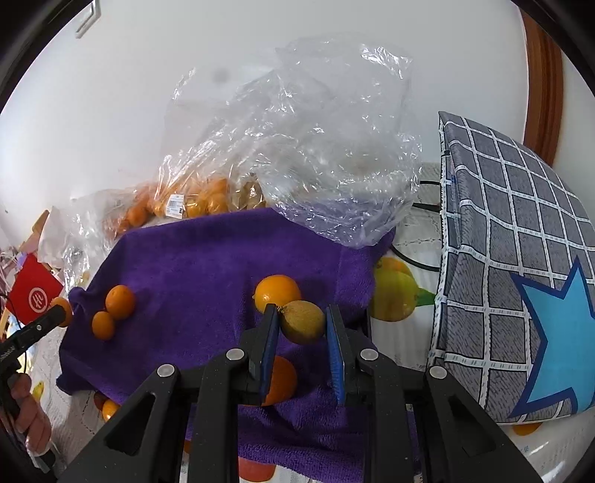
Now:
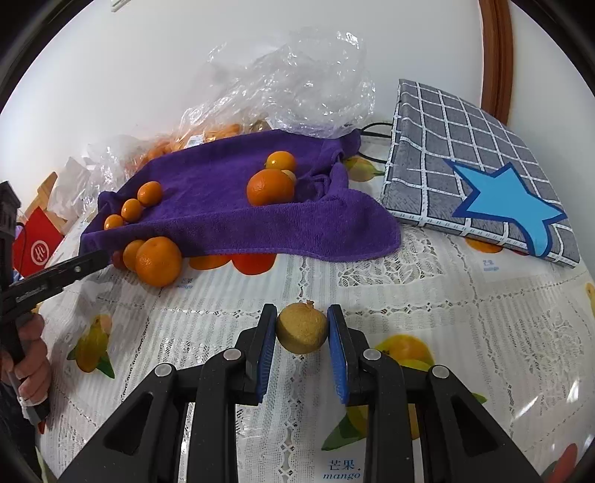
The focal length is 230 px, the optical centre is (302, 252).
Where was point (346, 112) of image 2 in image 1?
[376, 184]
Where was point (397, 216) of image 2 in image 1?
hidden
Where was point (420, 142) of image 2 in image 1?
[484, 246]
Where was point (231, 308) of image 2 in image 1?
out of view
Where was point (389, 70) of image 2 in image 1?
[422, 96]
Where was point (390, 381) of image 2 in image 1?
on the gripper
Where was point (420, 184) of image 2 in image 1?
[482, 354]
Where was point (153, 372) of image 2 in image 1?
on the gripper
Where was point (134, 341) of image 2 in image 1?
out of view
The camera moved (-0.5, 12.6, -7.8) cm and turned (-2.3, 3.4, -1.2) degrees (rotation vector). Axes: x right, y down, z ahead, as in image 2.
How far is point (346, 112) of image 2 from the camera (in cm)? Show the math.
In image 1: (376, 184)
Lens distortion: too large to triangulate
Estimated depth ~ 26.7 cm
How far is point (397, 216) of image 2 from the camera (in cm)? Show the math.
In image 1: hidden, so can't triangulate
Estimated depth ~ 17.2 cm
